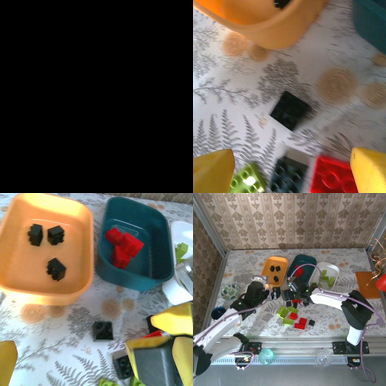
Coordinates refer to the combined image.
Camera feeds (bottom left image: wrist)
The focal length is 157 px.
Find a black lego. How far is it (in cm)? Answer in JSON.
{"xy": [103, 330], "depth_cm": 26.8}
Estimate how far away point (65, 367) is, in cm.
24.5
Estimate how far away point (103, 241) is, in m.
0.396
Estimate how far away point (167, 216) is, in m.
0.538
